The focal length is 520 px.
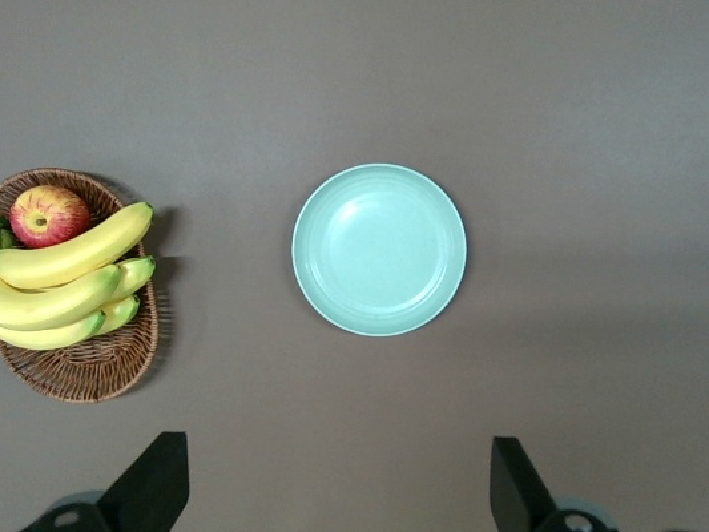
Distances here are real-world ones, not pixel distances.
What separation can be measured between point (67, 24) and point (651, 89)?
669 mm

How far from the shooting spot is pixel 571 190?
0.59m

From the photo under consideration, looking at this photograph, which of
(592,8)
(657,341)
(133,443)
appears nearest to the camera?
(592,8)

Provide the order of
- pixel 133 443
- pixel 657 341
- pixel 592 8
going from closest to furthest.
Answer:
pixel 592 8
pixel 657 341
pixel 133 443

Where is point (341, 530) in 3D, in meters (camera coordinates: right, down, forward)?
(-0.017, 0.345, 0.666)

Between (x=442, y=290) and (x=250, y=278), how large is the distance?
9.04 inches

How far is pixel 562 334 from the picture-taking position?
24.11 inches

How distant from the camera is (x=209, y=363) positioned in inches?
25.44

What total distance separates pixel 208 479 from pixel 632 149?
65.9cm

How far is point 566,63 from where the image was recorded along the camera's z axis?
1.872 feet

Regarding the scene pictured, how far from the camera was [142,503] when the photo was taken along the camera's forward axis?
122 mm

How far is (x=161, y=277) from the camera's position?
0.64 meters

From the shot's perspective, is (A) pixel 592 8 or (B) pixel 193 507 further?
(B) pixel 193 507

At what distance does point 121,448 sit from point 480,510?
1.542ft

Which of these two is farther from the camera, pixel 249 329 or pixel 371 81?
pixel 249 329

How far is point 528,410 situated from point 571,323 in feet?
0.39

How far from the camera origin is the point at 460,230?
1.903 ft

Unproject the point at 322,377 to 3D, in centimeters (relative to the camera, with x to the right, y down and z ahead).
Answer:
(-3.9, 13.8, 63.9)

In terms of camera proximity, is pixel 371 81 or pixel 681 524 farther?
pixel 681 524

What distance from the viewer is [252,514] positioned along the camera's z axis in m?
0.67

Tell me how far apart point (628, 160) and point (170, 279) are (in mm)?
559

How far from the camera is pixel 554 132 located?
582 mm

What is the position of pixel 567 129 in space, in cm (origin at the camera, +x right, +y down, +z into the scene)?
(24.3, -15.6, 58.0)
